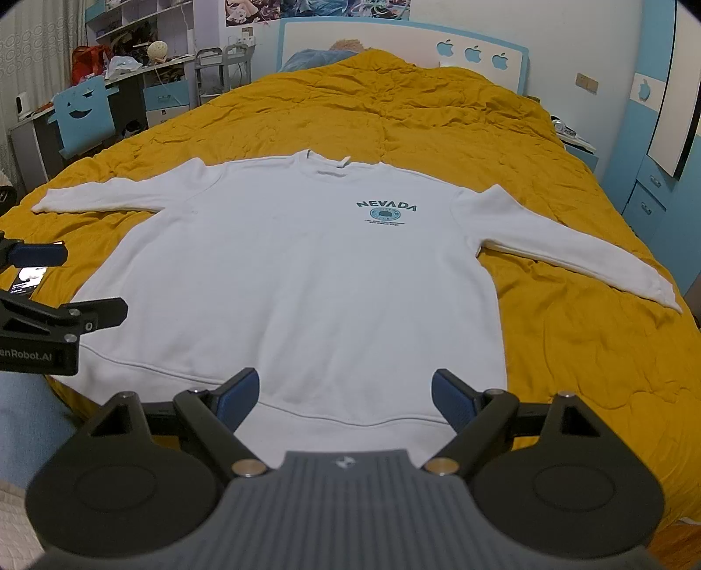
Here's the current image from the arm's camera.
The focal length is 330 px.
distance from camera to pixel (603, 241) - 19.1 inches
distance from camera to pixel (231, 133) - 32.0 inches
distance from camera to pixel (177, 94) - 63.7 inches
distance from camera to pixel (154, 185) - 20.8 inches
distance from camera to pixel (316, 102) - 44.6 inches
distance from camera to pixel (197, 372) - 9.8 inches
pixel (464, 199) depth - 21.6 inches
